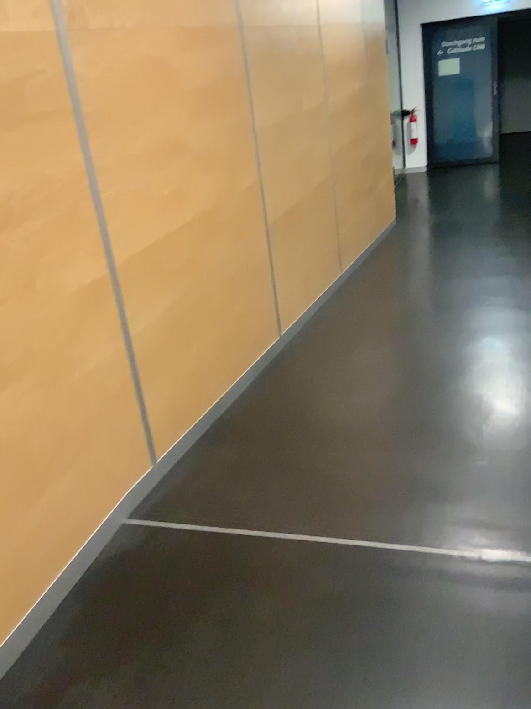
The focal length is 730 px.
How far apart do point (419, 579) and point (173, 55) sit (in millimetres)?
2137

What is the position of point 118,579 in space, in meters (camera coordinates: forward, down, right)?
(2.21, 0.68, -0.45)

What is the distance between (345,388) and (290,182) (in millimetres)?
1516

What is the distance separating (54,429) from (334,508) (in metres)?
0.95

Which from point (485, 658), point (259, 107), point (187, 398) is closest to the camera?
point (485, 658)

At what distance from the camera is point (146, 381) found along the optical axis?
268 centimetres

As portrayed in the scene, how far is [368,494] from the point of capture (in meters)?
2.50

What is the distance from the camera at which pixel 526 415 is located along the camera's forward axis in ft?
9.74

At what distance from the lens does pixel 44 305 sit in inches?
82.0

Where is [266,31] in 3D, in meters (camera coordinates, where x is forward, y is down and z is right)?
(3.98, -1.78, 0.00)

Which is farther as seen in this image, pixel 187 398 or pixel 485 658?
pixel 187 398

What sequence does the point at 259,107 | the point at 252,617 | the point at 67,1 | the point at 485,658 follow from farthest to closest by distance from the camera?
the point at 259,107 → the point at 67,1 → the point at 252,617 → the point at 485,658

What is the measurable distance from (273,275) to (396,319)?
0.87 metres

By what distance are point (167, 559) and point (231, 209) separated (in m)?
1.80

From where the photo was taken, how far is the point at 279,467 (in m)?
2.76

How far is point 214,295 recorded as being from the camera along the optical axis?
3.30 m

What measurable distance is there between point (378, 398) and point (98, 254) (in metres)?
1.51

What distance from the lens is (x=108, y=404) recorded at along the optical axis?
243cm

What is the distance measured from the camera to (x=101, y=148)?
7.76ft

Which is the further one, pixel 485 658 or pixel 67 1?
pixel 67 1

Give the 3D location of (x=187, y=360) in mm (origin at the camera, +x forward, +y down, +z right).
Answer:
(3020, 26, -325)

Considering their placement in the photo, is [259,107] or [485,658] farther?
[259,107]

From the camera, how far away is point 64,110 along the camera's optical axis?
2160 millimetres
